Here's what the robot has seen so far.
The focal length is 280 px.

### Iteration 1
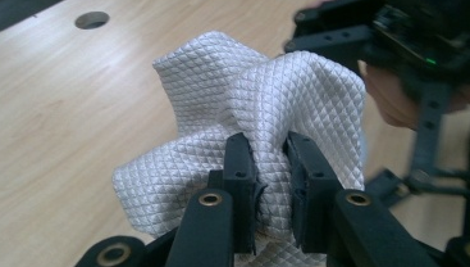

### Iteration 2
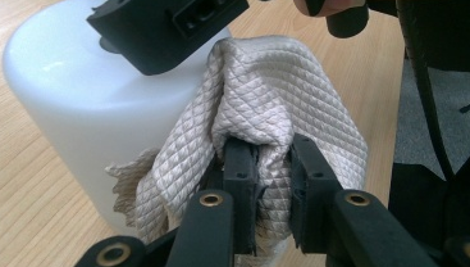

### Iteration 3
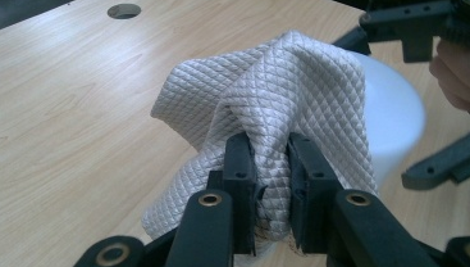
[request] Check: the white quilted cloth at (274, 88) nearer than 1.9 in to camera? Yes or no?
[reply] no
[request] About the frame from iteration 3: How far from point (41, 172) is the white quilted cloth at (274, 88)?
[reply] 9.7 in
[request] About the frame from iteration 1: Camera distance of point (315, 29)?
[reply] 7.0 in
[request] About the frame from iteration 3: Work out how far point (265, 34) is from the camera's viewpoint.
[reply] 15.9 in
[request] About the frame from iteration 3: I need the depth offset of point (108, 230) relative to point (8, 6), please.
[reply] -51.7 in
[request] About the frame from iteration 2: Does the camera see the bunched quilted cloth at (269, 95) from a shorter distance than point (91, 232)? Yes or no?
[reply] yes
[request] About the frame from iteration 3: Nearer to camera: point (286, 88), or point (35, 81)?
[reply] point (286, 88)
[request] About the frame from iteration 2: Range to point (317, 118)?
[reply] 3.7 in
